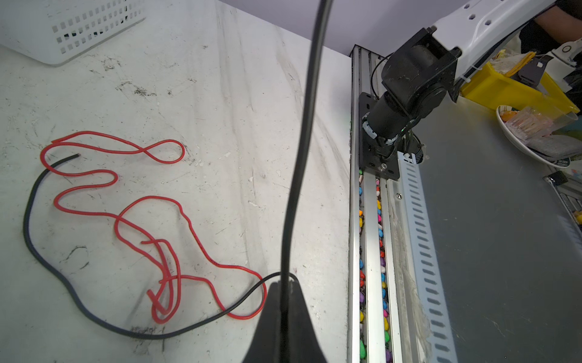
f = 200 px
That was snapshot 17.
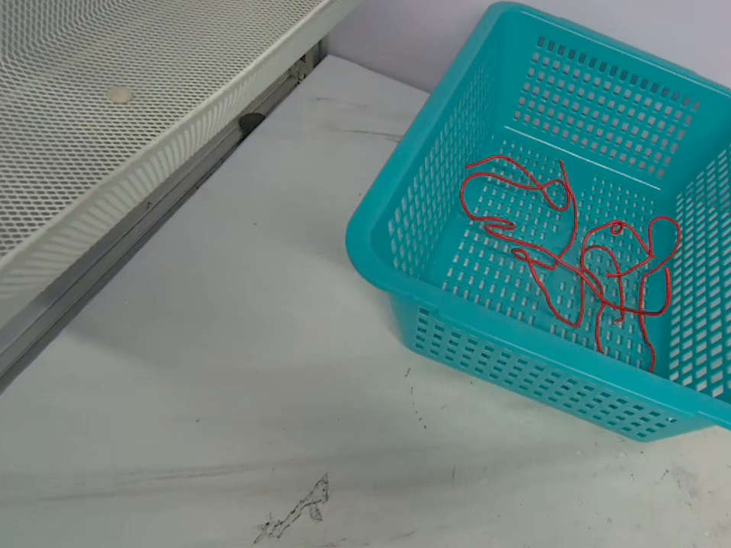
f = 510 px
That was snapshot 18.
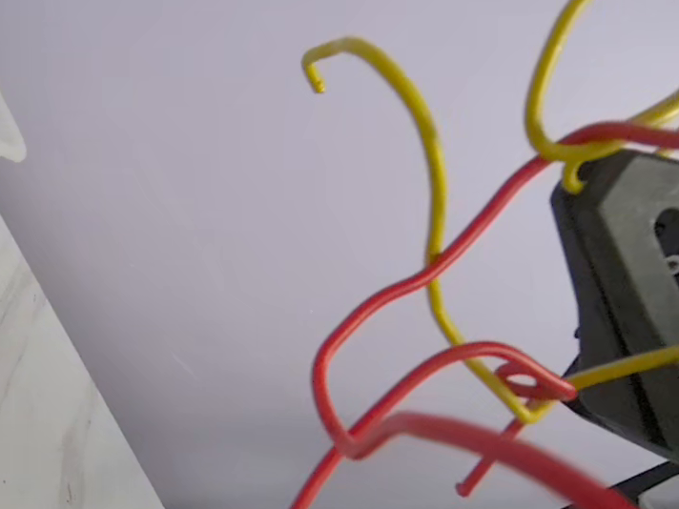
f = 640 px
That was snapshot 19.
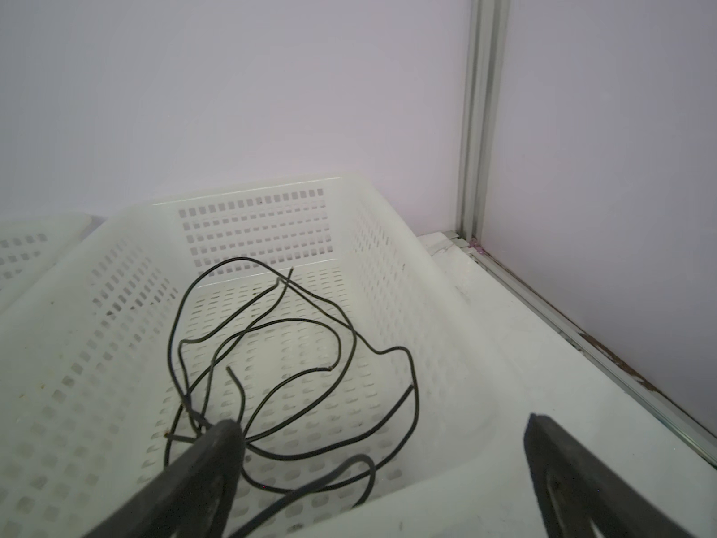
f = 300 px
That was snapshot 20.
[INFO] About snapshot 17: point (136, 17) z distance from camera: 34.7 centimetres
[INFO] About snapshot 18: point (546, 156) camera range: 50.3 centimetres
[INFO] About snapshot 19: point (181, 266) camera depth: 72.9 centimetres
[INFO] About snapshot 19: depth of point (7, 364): 48.9 centimetres
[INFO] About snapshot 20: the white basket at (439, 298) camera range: 17.6 centimetres
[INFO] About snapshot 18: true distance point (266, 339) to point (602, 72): 37.3 centimetres
